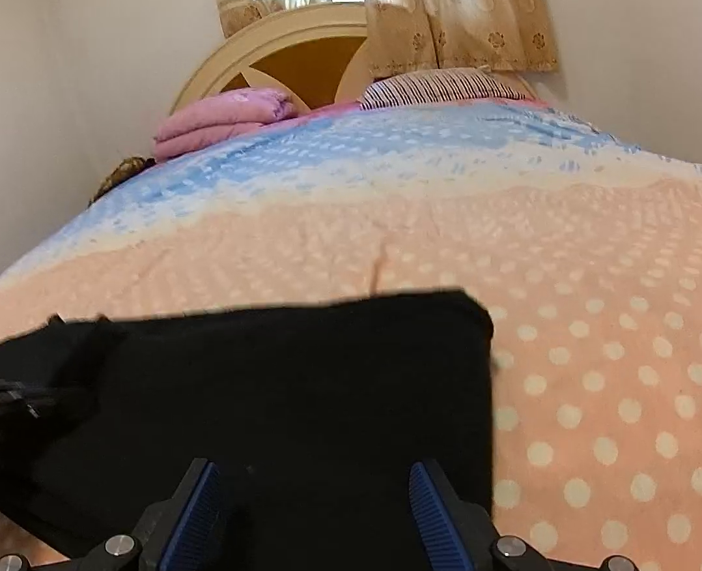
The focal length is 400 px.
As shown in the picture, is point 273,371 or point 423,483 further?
point 273,371

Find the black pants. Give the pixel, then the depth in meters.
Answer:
(280, 434), 0.130 meters

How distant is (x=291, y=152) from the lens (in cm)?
83.0

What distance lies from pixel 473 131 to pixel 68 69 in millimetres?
2421

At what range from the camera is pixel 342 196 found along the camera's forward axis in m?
0.456

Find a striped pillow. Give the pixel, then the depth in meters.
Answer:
[437,86], 1.376 meters

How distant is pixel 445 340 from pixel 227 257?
0.825 feet

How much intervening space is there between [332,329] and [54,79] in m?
2.653

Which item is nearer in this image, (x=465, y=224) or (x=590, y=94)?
(x=465, y=224)

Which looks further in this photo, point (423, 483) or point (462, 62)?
point (462, 62)

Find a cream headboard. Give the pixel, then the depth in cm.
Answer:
(280, 36), 161.9 cm

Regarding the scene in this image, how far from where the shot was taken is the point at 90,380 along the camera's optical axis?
18.5cm

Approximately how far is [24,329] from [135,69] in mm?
2031

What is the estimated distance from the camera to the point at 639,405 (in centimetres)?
11.6

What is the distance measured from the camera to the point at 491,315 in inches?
7.31

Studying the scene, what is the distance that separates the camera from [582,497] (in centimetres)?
9.9

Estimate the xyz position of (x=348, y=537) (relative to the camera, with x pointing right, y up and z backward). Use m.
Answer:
(0.000, -0.070, -0.096)

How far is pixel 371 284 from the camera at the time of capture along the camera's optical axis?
23.3 cm

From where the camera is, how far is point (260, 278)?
0.278 m

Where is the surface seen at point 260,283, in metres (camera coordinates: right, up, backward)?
(-0.062, 0.002, -0.271)

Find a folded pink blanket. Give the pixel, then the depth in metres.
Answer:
(223,118), 1.466 metres
